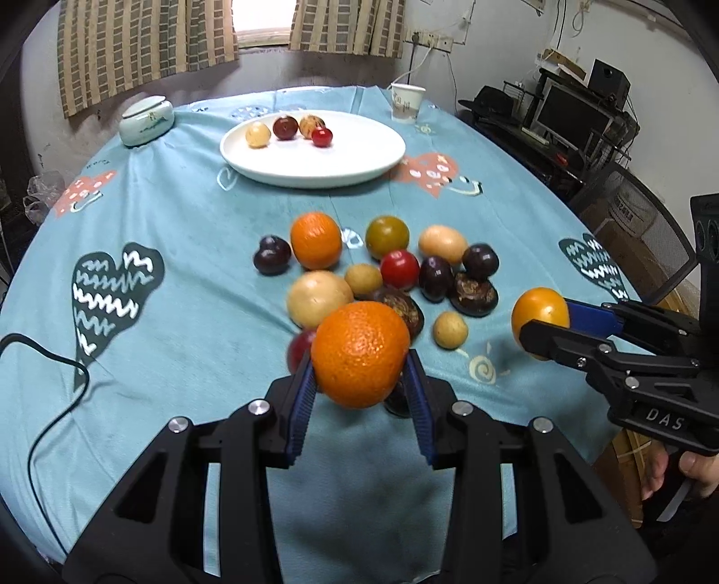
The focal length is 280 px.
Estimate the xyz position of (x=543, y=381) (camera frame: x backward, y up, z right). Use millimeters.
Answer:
(-178, -78, 149)

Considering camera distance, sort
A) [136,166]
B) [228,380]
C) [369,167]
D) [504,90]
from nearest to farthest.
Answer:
[228,380] < [369,167] < [136,166] < [504,90]

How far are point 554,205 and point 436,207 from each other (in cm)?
24.5

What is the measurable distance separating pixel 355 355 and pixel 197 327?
0.475 feet

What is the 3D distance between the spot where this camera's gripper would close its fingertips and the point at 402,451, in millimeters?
72

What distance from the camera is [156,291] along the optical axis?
0.19 meters

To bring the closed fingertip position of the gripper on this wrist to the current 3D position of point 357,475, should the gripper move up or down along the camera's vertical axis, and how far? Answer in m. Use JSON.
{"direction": "down", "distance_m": 0.075}

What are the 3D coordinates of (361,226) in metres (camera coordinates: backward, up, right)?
(-0.270, 0.058, 0.002)

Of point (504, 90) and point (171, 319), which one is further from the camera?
point (504, 90)

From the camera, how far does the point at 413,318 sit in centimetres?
18.4

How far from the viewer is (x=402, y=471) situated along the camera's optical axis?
0.14 metres

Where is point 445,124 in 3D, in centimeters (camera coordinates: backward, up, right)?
(-50.4, 34.6, 18.5)

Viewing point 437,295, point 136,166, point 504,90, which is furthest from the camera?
point 504,90

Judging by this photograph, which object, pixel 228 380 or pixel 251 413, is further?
pixel 228 380

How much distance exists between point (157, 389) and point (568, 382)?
0.32 m

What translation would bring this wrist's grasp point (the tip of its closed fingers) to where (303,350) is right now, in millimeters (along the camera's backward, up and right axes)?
(-18, -1, -31)

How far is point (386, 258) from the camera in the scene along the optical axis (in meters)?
0.21

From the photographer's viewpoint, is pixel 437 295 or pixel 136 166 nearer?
pixel 437 295

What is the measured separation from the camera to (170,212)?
0.838 ft

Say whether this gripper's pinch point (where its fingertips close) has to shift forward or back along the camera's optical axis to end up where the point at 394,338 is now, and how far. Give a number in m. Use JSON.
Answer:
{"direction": "back", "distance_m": 0.025}

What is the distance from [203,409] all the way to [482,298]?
218 millimetres

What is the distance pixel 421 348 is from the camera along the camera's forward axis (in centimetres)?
19.2

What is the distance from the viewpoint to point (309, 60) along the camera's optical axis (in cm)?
87.5

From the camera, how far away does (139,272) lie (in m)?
0.20

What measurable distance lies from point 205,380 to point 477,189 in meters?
0.39

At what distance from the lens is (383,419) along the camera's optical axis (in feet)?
0.52

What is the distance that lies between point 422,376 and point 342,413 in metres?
0.08
